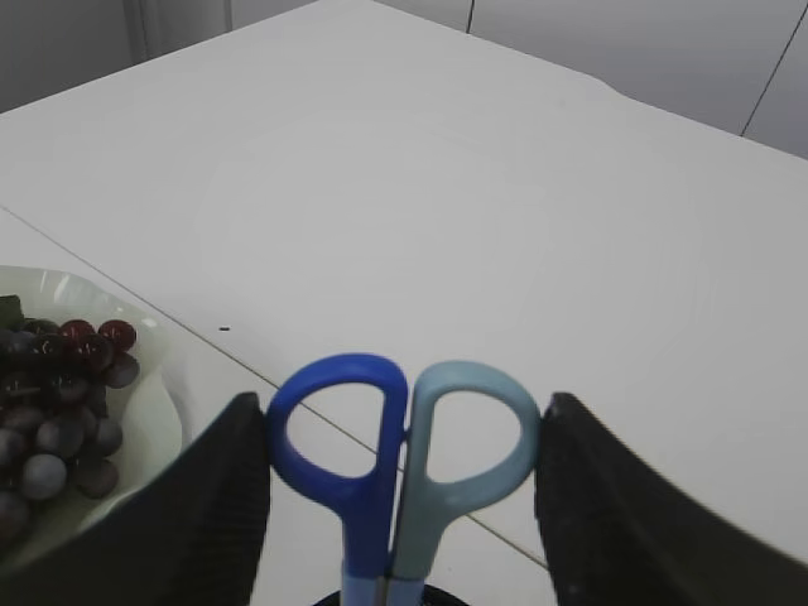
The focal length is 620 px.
Query: In this camera frame, is the scissors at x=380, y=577 above or below where the gripper is pointing, i.e. should it move up or down?
Result: Down.
Query: How far left/right must the TCP travel to sit in line with the scissors?
Result: Left 5 mm.
